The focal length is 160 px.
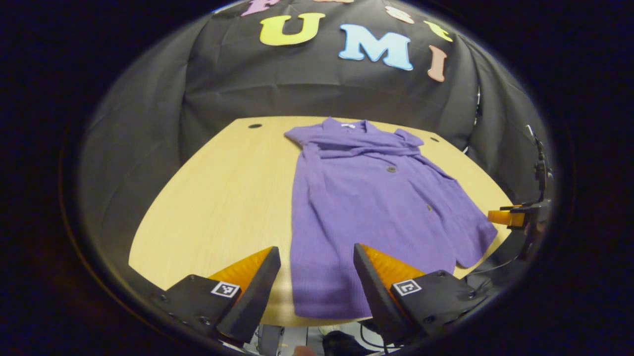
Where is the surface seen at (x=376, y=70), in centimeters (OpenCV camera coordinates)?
(31.5, -66.2, 59.3)

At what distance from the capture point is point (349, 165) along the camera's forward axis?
1.233ft

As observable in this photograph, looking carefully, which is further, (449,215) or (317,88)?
(317,88)

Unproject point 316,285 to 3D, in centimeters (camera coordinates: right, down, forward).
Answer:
(0.0, 14.3, 15.4)

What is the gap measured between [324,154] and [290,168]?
0.10 m

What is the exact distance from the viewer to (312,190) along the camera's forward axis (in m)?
0.29

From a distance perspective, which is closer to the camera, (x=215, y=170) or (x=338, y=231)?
(x=338, y=231)

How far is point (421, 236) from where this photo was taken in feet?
0.69

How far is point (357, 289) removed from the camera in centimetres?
14.7

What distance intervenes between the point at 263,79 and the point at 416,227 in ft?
3.10

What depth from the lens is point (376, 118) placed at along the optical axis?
0.80m

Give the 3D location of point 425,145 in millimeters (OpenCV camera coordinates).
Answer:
(487, -186, 575)

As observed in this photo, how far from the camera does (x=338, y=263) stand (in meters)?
0.18

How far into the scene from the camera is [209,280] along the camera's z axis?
64mm

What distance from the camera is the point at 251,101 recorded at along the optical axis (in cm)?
72.9

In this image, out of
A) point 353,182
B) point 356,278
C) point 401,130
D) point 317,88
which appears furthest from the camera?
point 317,88

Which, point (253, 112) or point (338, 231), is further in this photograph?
point (253, 112)

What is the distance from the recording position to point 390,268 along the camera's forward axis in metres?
0.09

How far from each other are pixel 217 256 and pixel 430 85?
1239 mm

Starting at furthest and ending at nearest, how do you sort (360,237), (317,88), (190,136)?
(190,136), (317,88), (360,237)

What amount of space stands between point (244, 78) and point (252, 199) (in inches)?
32.25

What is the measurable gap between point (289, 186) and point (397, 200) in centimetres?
21.9

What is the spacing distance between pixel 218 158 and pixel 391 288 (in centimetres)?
48.7
